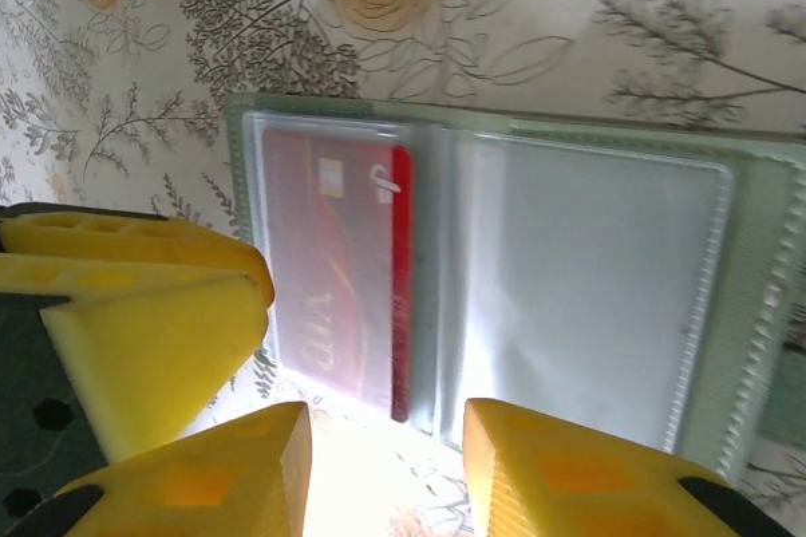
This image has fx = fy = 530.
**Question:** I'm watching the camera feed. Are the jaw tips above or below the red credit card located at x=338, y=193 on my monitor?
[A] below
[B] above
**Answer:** A

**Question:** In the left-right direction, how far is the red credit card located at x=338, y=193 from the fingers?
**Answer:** left: 1.3 cm

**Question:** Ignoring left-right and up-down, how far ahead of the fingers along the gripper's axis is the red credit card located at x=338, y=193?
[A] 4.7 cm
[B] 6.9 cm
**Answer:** B

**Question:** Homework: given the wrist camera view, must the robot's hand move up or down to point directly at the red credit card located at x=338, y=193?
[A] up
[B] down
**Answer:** A

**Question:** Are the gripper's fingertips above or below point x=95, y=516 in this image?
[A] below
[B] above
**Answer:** B

